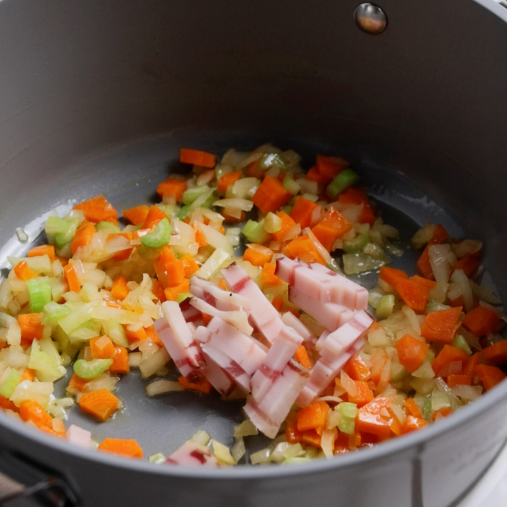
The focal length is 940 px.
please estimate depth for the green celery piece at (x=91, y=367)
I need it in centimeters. About 36.3 centimeters
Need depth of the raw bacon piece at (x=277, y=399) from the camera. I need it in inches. About 13.4 inches
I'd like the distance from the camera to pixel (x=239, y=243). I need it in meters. About 0.419 meters
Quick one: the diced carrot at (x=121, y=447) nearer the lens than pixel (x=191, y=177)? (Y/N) Y
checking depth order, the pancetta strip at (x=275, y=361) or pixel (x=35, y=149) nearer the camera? The pancetta strip at (x=275, y=361)
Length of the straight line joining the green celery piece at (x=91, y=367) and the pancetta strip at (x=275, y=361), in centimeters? About 7.4 centimeters
